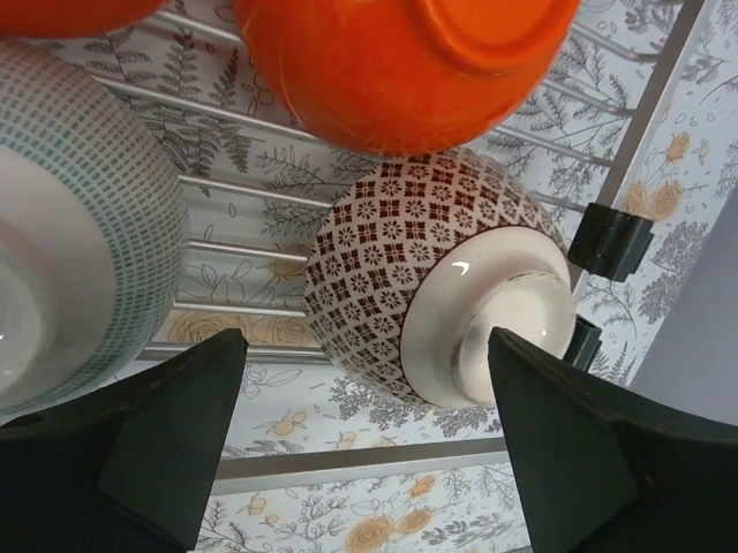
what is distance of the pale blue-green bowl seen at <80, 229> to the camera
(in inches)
4.1 inches

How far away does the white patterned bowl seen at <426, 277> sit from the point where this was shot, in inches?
5.1 inches

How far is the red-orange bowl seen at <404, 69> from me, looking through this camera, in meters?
0.114 meters

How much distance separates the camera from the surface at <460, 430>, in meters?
0.337 meters

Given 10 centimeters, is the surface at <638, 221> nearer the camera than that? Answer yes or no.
No

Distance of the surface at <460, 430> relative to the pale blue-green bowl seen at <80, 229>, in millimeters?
295 millimeters

